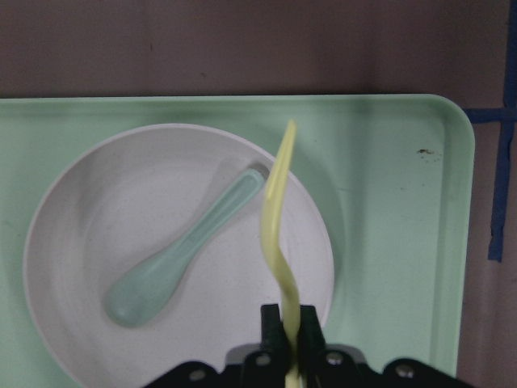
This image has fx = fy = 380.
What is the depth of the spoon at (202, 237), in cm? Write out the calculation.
Real size ≈ 14.7 cm
Edge pixels: (112, 319), (263, 182)
Apparent size = sqrt((263 - 112)^2 + (319 - 182)^2) = 204 px
Distance from the camera = focal length * real size / apparent size = 380 * 14.7 / 204 = 27.4 cm
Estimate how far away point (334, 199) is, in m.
0.264
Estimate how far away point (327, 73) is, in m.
0.254
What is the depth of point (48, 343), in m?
0.253
